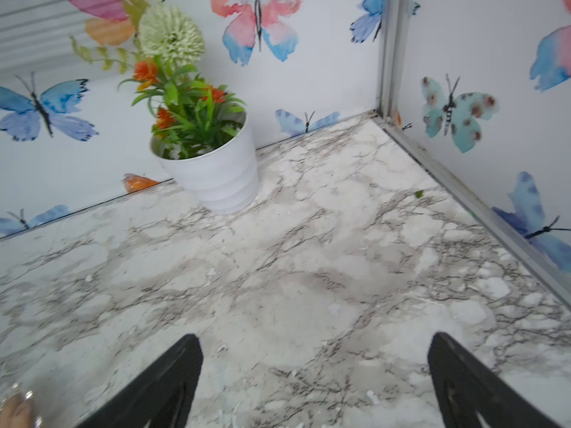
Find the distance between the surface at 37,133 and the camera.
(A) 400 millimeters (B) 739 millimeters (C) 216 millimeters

A

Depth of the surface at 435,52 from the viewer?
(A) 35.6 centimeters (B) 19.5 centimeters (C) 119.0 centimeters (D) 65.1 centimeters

A

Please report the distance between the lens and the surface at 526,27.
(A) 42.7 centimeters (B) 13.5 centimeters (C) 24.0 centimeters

C

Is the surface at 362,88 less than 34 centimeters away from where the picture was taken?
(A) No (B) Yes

A

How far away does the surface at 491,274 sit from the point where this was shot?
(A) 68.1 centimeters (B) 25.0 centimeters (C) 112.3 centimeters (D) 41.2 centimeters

B

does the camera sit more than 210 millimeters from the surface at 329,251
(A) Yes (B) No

A

